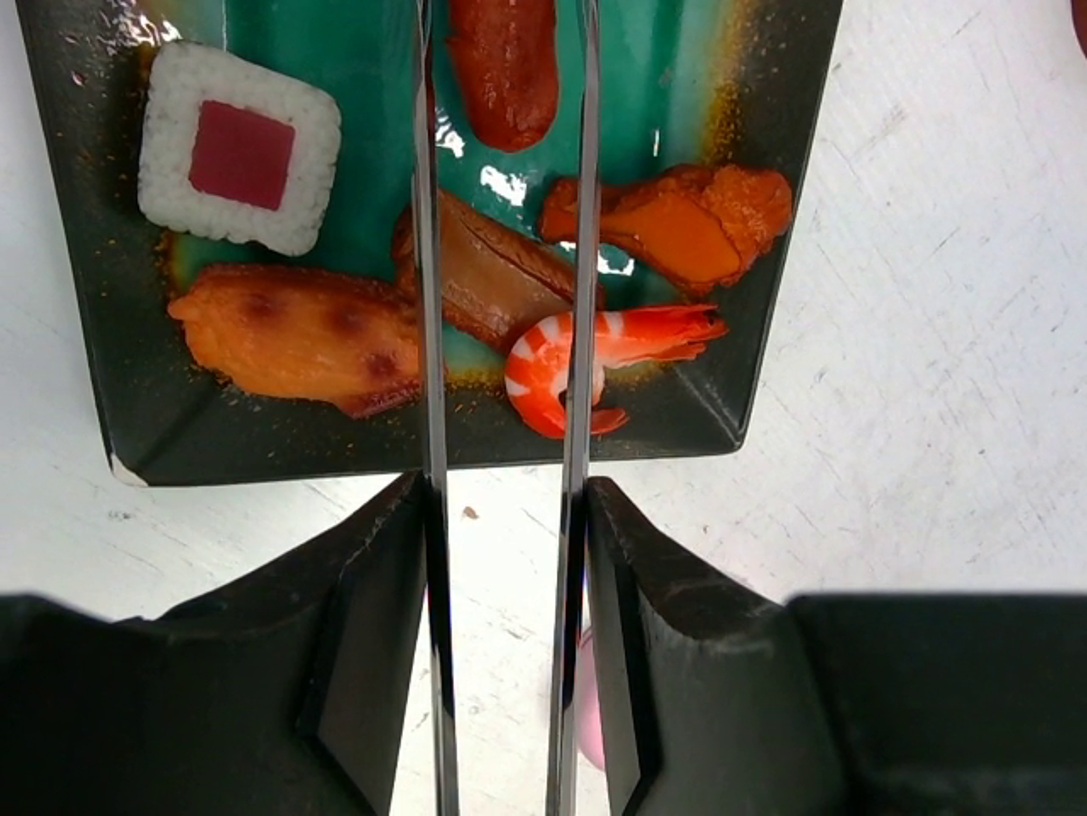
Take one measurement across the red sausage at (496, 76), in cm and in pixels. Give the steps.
Actual size ≈ 2.5 cm
Edge pixels: (457, 76), (556, 76)
Apparent size = 556 - 457 = 99 px
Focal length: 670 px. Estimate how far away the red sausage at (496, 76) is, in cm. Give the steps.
Distance from the camera = focal length × actual size / apparent size = 670 × 2.5 / 99 = 16.9 cm
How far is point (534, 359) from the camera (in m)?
0.20
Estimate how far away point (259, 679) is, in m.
0.06
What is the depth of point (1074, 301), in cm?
29.4
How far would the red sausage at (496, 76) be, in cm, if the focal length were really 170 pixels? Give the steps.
Distance from the camera = focal length × actual size / apparent size = 170 × 2.5 / 99 = 4.3 cm
